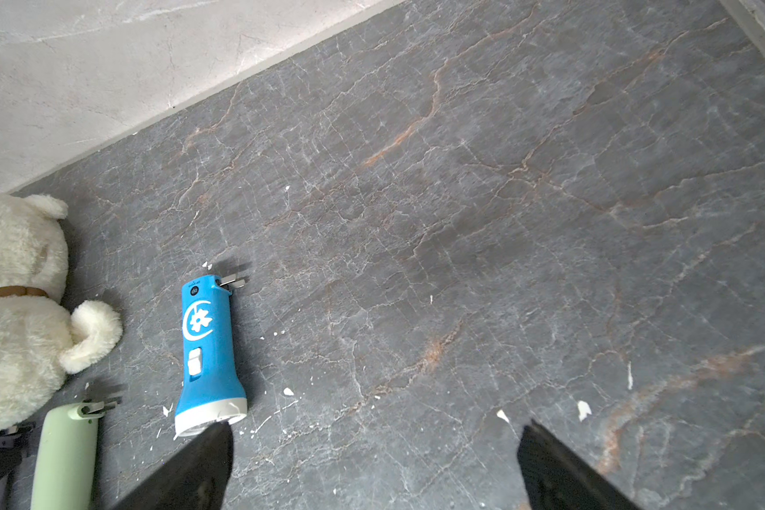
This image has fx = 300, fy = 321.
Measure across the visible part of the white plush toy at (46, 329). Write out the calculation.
Actual size ≈ 21.3 cm
Edge pixels: (46, 196), (46, 402)
Size in the image = 402 − 196 = 206 px
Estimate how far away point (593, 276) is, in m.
0.199
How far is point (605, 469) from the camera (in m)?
0.173
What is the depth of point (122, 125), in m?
0.419
